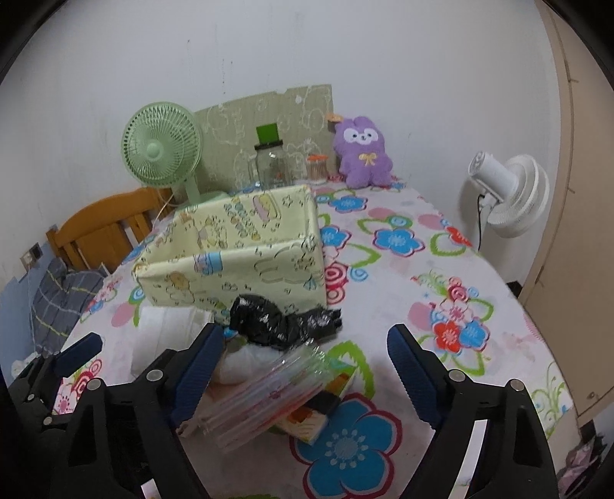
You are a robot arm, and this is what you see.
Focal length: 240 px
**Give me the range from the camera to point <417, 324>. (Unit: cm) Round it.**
22 centimeters

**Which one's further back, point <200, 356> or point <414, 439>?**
point <414, 439>

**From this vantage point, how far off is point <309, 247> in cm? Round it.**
19 centimeters

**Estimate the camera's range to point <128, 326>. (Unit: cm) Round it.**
27 centimeters

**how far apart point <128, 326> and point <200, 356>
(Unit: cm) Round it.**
29 centimeters

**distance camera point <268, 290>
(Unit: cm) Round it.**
22 centimeters

